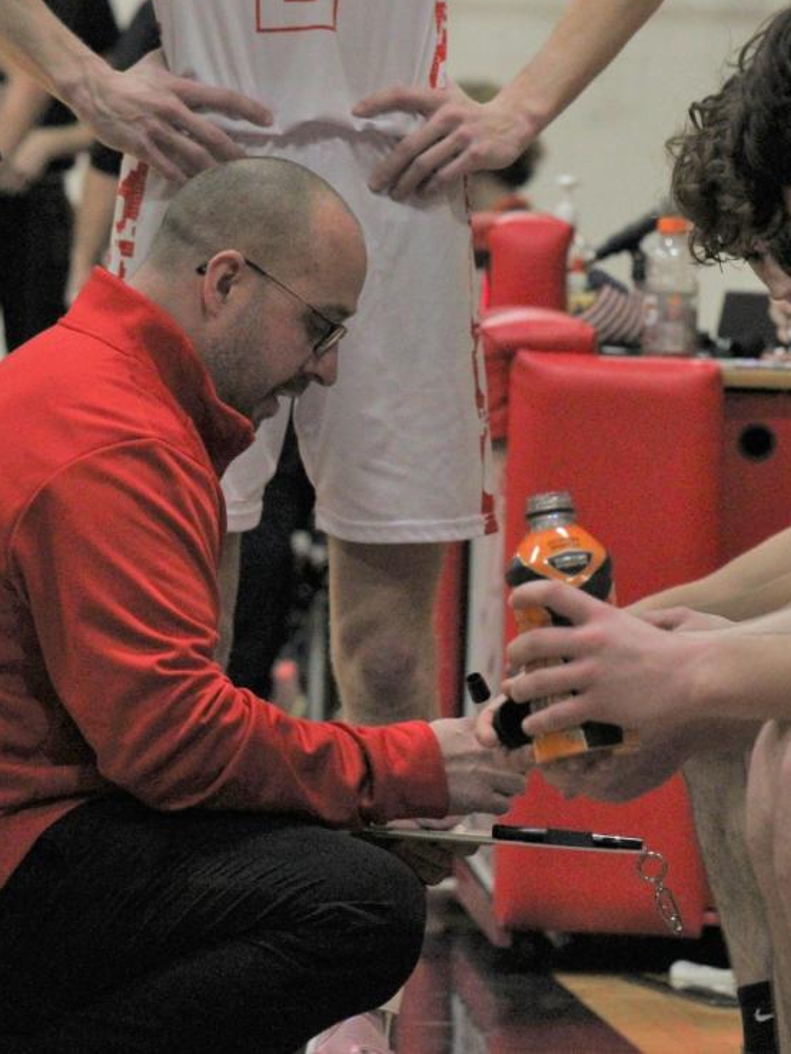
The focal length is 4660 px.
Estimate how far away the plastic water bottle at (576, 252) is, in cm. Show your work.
Endpoints: (564, 174), (583, 312)
Physical span ~ 29.2 cm
Span in the image = sqrt((583 - 564)**2 + (312 - 174)**2) = 139 px
Depth = focal length * physical span / span in the image = 4660 * 29.2 / 139 = 978.9 cm
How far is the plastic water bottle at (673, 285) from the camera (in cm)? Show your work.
Endpoints: (671, 214), (670, 356)
Physical span ~ 23.8 cm
Span in the image = sqrt((671 - 670)**2 + (356 - 214)**2) = 142 px
Depth = focal length * physical span / span in the image = 4660 * 23.8 / 142 = 781.0 cm
